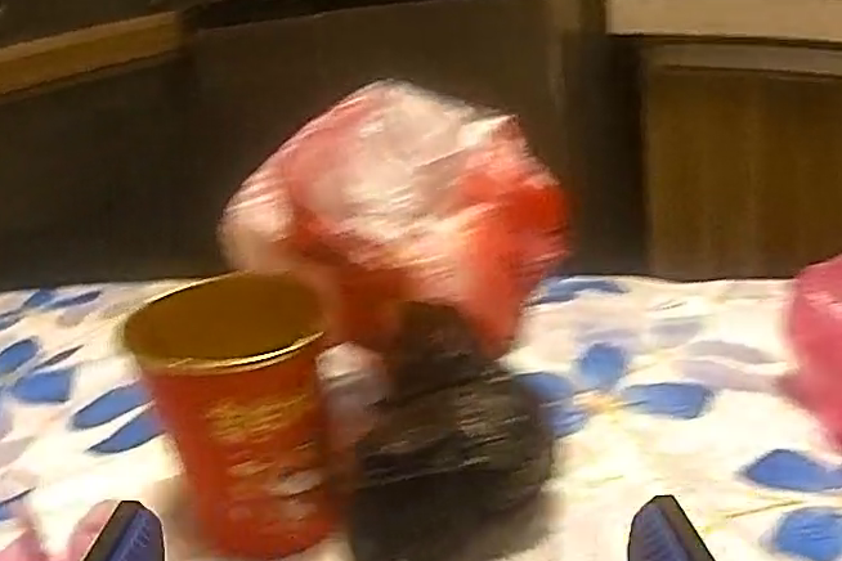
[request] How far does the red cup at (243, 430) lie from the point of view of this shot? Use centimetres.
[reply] 23.5 cm
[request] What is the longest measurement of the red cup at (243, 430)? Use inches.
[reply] 4.0 in
